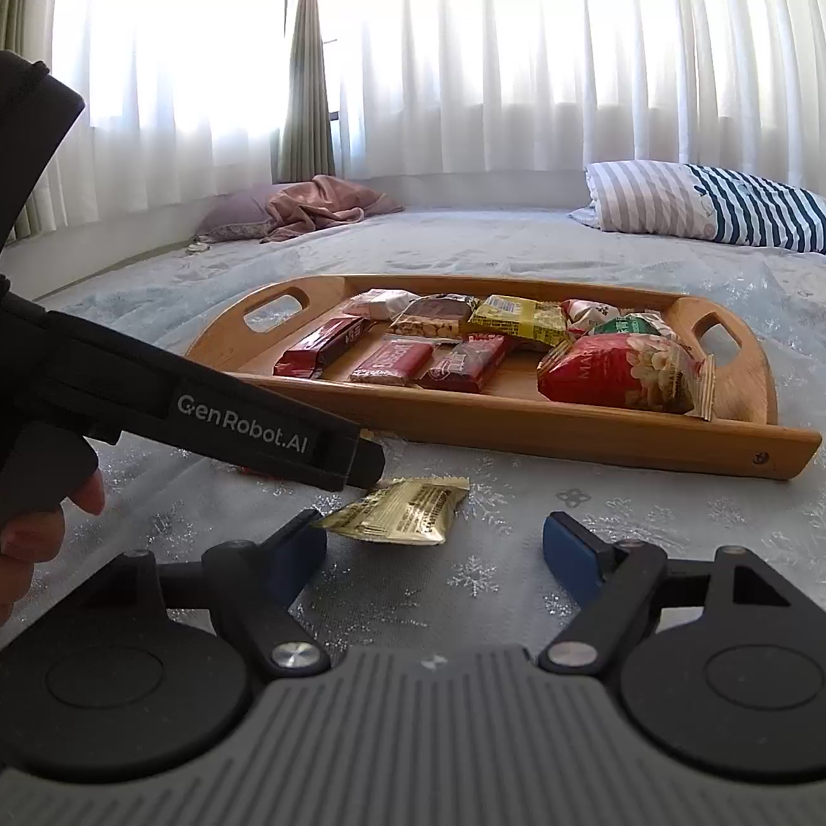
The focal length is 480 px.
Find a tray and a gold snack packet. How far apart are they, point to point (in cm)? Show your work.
Tray: at (743, 440), depth ≈ 17.4 cm
Gold snack packet: at (528, 319), depth ≈ 31.1 cm
Offset across the image ≈ 10.2 cm
Depth offset = 31.1 - 17.4 = 13.7 cm
Distance = √(offset across the image² + depth offset²) = √(10.2² + 13.7²) = 17.1 cm
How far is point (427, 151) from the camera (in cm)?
161.1
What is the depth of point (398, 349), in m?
0.292
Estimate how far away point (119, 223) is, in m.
1.010
